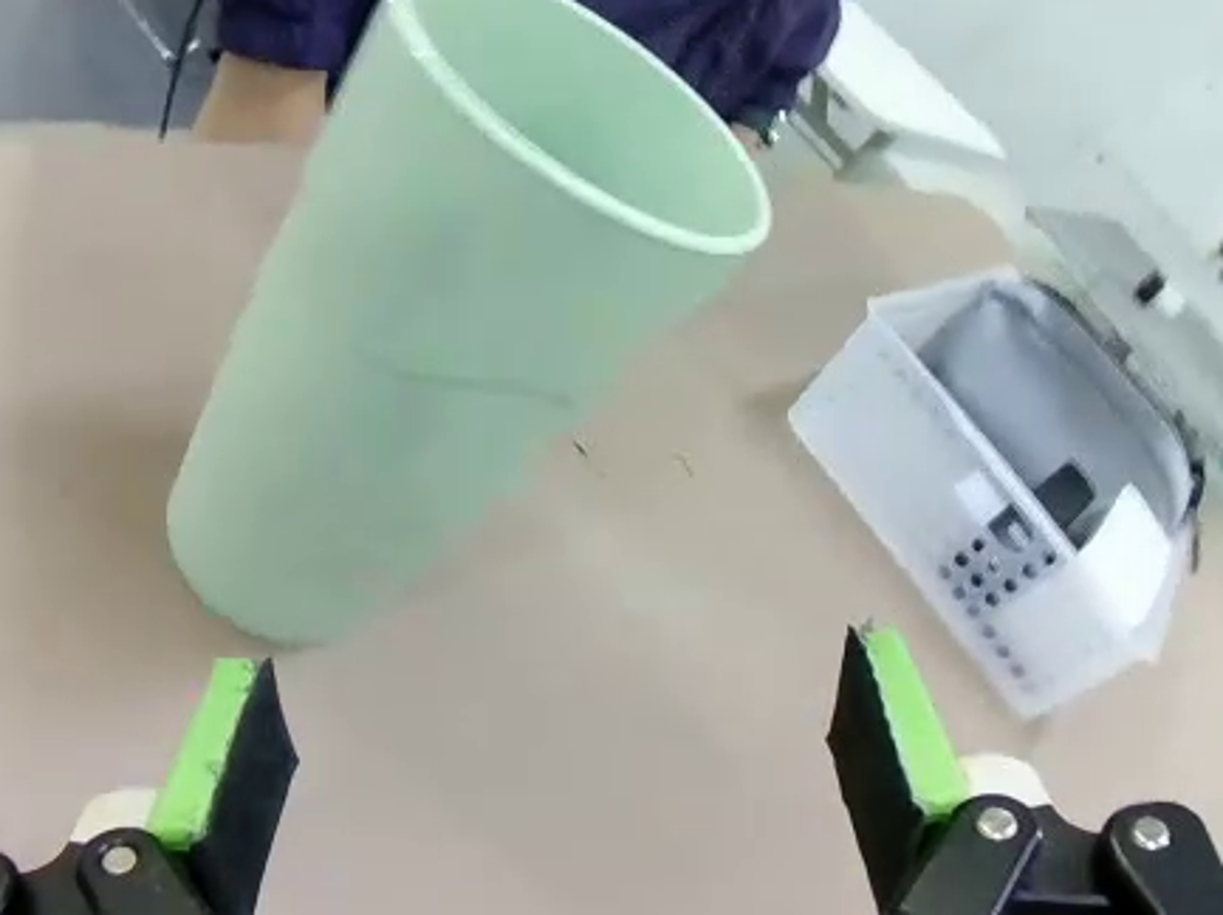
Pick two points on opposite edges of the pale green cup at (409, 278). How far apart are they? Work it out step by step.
True size ≈ 16.5 cm
Edges: (170, 518), (640, 48)
Apparent size = √((640 - 170)² + (518 - 48)²) = 665 px
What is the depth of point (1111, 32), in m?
2.771
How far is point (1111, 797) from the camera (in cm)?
41.1
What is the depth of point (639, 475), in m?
0.392
